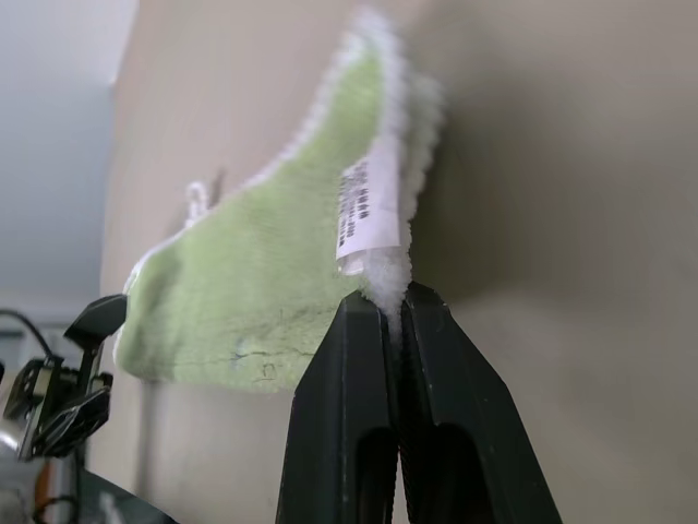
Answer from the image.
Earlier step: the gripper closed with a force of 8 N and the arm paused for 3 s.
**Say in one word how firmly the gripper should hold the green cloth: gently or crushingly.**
Gently

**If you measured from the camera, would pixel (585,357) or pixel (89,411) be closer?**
Pixel (585,357)

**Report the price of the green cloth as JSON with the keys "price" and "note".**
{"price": null, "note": "The price can't be told from the photo."}

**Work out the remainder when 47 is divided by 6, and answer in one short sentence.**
The remainder is 5.

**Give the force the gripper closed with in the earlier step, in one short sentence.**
The gripper closed with a force of 8 N.

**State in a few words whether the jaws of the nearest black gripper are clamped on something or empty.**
Clamped on the cloth

